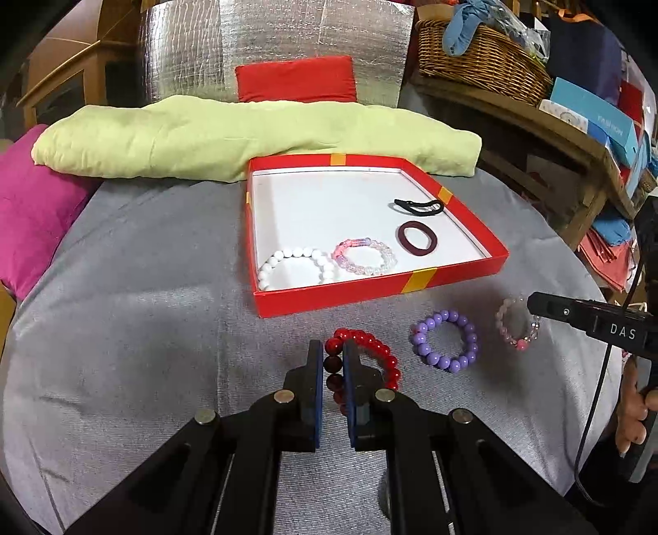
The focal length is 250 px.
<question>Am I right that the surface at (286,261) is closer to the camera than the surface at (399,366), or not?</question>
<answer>No.</answer>
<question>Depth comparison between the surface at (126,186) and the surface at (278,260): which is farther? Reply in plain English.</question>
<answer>Farther: the surface at (126,186)</answer>
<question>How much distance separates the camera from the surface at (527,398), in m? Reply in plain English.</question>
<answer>Approximately 0.148 metres.</answer>
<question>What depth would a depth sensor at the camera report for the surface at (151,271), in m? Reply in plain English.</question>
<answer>0.211 metres or so.</answer>
